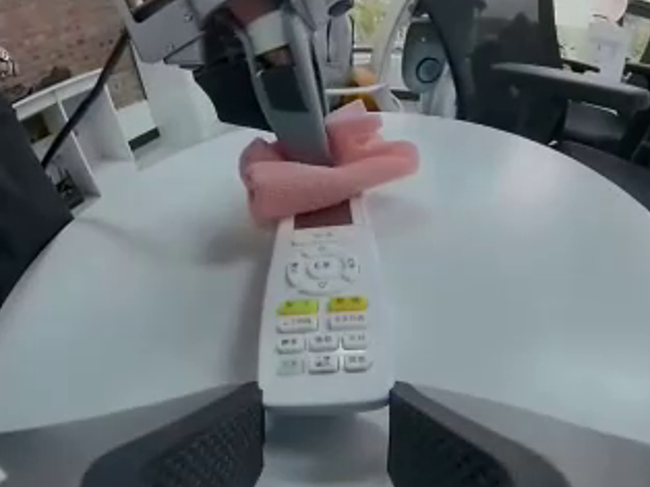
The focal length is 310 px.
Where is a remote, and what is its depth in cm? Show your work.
Pixel: (321, 309)
Edges: (263, 307), (381, 304)
Size in pixels = √((381 − 263)² + (307 − 304)²) = 118 px
Actual size ≈ 4.8 cm
Depth = focal length × actual size / size in pixels = 310 × 4.8 / 118 = 12.6 cm
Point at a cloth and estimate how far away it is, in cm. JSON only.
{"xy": [305, 177], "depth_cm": 17.6}
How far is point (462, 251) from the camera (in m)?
0.18
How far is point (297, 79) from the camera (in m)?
0.17
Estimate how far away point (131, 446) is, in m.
0.06
